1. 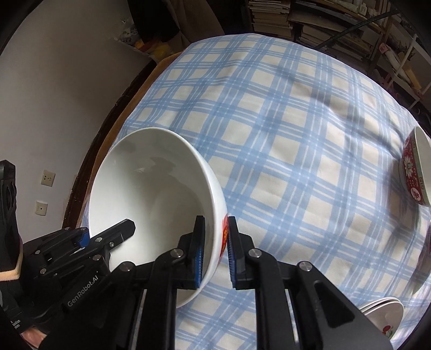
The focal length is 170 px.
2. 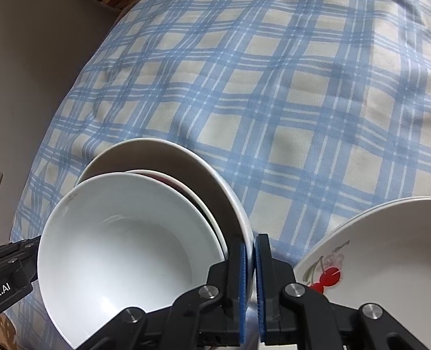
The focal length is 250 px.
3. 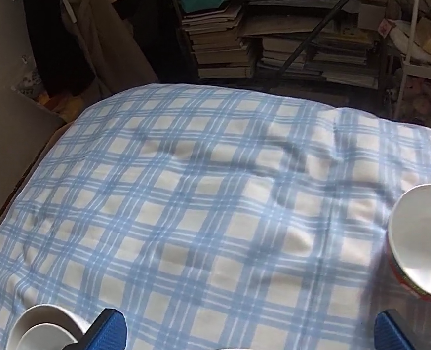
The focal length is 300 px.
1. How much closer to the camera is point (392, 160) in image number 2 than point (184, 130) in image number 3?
280 millimeters.
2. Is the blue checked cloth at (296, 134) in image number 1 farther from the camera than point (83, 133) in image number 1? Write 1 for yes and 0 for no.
0
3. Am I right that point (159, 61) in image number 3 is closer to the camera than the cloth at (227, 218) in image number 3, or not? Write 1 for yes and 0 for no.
0
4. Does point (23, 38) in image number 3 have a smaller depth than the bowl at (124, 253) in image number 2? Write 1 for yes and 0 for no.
0
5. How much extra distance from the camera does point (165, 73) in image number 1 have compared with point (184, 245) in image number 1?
About 188 millimeters.
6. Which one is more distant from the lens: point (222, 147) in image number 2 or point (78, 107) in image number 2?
Point (78, 107) in image number 2.
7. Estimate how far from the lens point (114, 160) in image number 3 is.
About 432 millimeters.
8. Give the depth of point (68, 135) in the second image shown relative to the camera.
About 311 millimeters.
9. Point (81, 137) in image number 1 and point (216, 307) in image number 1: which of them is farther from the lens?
Point (81, 137) in image number 1.
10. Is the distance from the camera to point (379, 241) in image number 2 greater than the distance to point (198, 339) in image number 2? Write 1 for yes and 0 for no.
1
